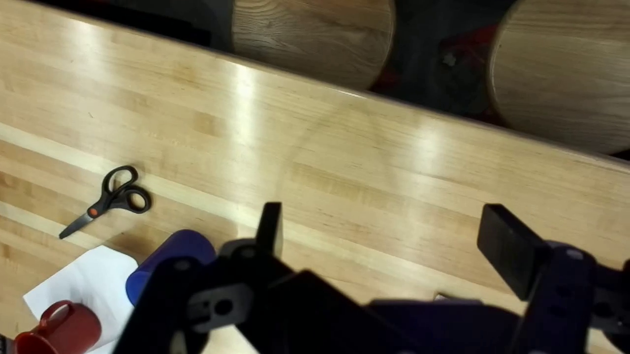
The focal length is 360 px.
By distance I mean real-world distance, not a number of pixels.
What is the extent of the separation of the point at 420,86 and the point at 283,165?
0.894 metres

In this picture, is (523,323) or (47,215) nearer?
(523,323)

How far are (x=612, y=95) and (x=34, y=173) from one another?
913 mm

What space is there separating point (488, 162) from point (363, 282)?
20.8cm

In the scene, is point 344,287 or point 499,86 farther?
point 499,86

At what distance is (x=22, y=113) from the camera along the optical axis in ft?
1.716

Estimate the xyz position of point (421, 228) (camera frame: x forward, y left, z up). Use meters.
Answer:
(0.419, -0.122, -0.059)

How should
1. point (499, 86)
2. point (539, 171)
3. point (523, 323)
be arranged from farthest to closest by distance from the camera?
point (499, 86)
point (539, 171)
point (523, 323)

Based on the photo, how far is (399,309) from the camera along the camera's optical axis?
0.306 ft

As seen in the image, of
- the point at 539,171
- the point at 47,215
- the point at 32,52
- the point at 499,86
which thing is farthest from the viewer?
the point at 499,86

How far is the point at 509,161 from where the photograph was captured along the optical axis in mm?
373

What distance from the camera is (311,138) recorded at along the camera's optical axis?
1.388 feet

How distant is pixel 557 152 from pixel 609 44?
13.76 inches

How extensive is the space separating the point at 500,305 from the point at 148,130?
0.490m

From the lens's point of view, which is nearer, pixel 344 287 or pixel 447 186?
pixel 447 186

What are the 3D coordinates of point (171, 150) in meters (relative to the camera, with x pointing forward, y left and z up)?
(0.478, 0.192, 0.036)

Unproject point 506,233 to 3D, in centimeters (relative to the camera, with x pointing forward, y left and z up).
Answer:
(13.9, -7.3, -2.1)

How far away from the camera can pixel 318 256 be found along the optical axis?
1.528 feet

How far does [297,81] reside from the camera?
409 millimetres

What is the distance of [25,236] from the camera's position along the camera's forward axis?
0.589 meters

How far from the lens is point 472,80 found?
3.758 feet

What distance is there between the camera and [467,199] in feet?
1.298

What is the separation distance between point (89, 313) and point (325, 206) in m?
0.446
